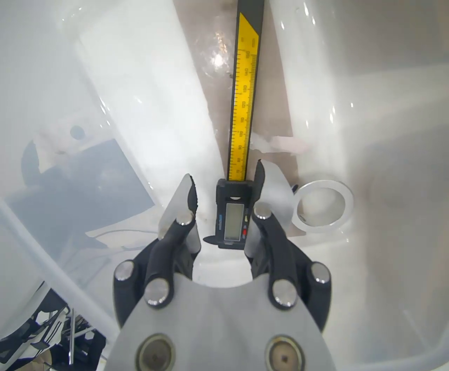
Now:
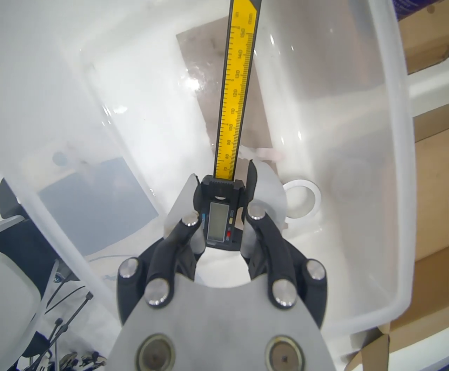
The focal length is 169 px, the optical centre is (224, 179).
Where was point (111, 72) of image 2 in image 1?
[98, 43]
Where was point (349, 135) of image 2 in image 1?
[400, 124]
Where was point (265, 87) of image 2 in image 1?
[289, 55]
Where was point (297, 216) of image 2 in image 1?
[319, 222]
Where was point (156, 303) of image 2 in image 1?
on the gripper
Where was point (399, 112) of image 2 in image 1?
out of view
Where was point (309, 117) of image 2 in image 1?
[347, 97]
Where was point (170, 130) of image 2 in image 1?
[167, 114]
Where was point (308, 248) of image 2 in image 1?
[328, 259]
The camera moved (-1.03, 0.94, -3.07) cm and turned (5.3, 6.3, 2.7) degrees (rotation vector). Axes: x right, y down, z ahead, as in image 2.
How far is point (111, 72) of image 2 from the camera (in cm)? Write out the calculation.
Same point in image 1: (98, 43)
Lens distortion: too large to triangulate
Depth by eye ≈ 14.6 cm
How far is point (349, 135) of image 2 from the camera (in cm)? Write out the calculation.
Same point in image 1: (400, 124)
Lens distortion: too large to triangulate
Depth by eye ≈ 16.1 cm
